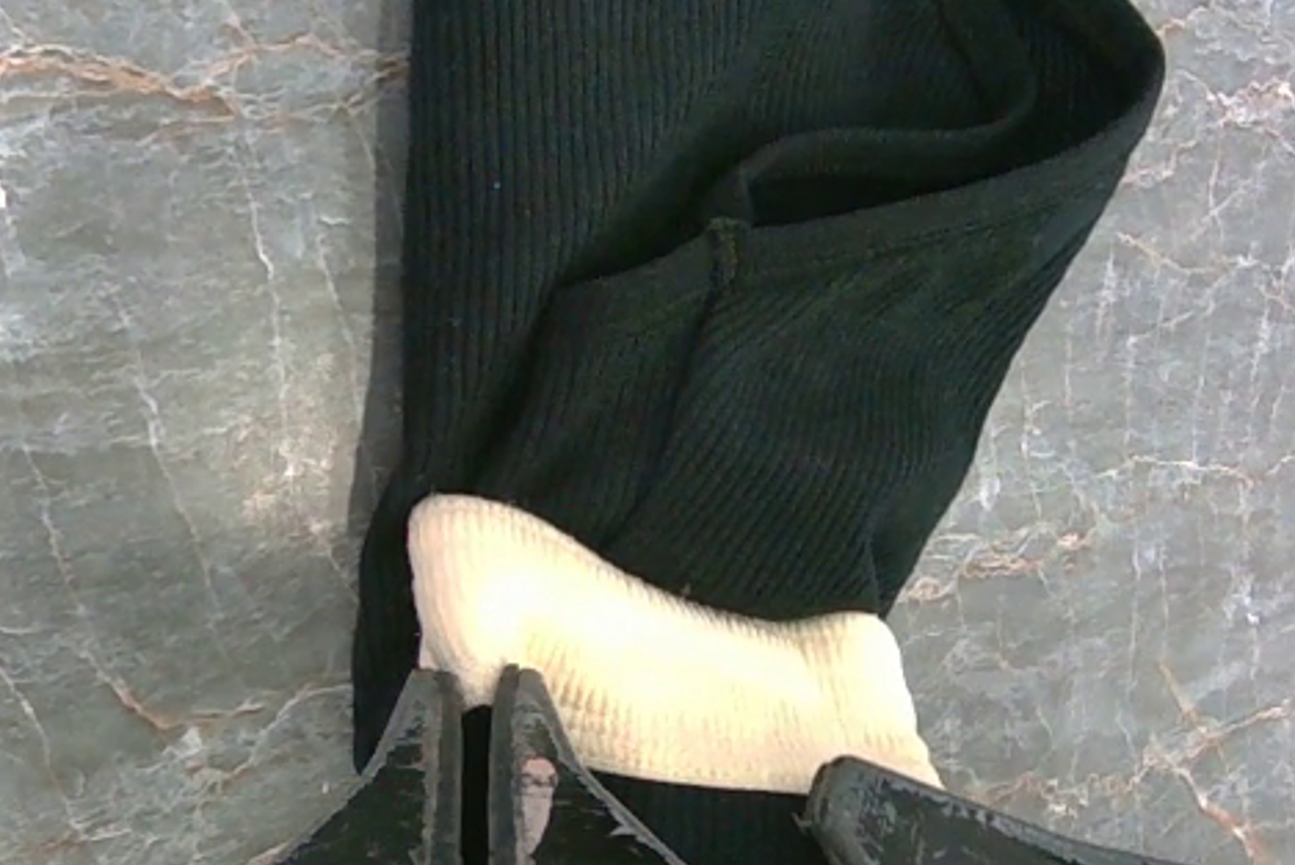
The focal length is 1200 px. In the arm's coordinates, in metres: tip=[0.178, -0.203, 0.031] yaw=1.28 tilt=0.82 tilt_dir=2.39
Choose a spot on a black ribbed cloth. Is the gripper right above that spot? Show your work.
Black ribbed cloth: pixel (782, 92)
Where the gripper would land: (411, 657)
Offset right in the picture ≈ 0.051 m
Offset up in the picture ≈ 0.078 m
Picture right, in the arm's axes = (cos(yaw), sin(yaw)) = (cos(1.28), sin(1.28)) = (0.287, 0.958)
Picture up, in the arm's axes = (-sin(yaw), cos(yaw)) = (-0.958, 0.287)
Move = offset right * picture right + offset up * picture up = 0.051 * (0.287, 0.958) + 0.078 * (-0.958, 0.287) = (-0.060, 0.071) m
New position = tip + move = (0.178, -0.203) + (-0.060, 0.071) = (0.118, -0.132) m
Distance to move = sqrt((-0.060)^2 + 0.071^2) = 0.093 m
Lined up (within 0.02 m)? 0.093 >= 0.02, so no
